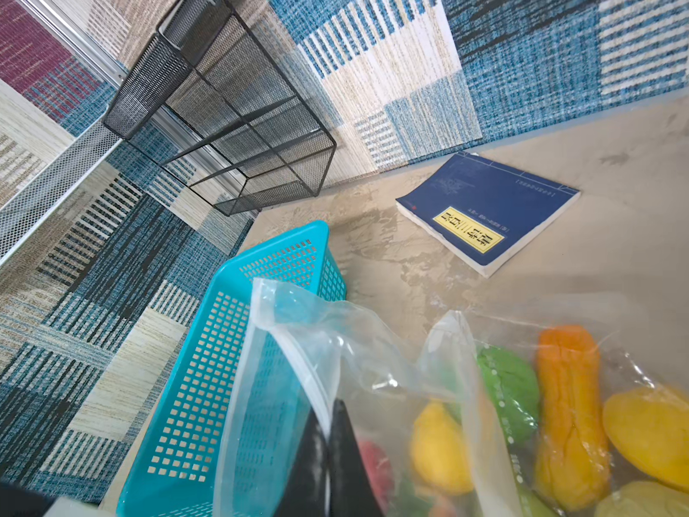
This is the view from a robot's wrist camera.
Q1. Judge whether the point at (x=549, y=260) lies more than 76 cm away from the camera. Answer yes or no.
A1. No.

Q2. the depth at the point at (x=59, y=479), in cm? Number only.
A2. 53.9

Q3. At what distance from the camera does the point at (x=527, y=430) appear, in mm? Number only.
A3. 218

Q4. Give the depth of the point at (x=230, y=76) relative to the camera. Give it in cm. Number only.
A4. 54.4

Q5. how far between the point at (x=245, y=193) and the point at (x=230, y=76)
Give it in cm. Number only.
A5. 29.0

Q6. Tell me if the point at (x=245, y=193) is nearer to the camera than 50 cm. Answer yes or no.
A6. No.

